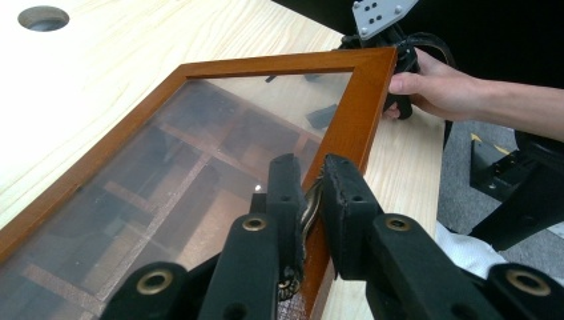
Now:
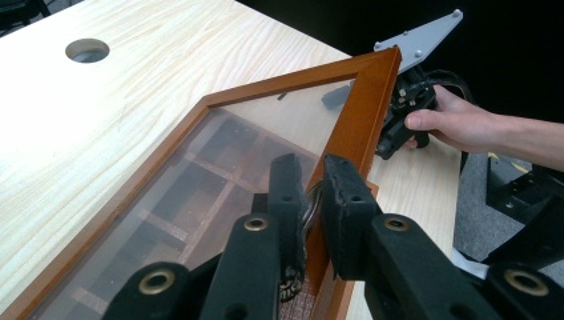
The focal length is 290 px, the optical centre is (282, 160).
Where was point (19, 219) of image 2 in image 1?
out of view
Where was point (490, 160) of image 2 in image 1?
[473, 143]
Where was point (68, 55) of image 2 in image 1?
[22, 24]
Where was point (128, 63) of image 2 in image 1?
[92, 32]
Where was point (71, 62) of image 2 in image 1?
[26, 31]
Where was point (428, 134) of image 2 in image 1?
[411, 104]
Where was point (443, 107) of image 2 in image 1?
[425, 71]
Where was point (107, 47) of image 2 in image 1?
[66, 16]
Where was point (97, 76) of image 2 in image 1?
[57, 45]
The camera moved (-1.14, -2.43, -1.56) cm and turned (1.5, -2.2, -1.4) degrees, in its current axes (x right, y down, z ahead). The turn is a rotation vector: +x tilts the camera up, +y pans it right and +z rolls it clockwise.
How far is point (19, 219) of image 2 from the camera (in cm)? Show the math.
In image 1: out of view, so can't triangulate
Depth by eye ≈ 24.8 cm
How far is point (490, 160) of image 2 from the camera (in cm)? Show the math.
In image 1: (473, 143)
Lens distortion: small
Corrected for the turn = (473, 143) rotated by (-1.5, 2.2, 1.4) degrees = (489, 155)
Disparity in y = 155 - 160 = -5 px, too small to triangulate
Depth by eye ≈ 145.7 cm
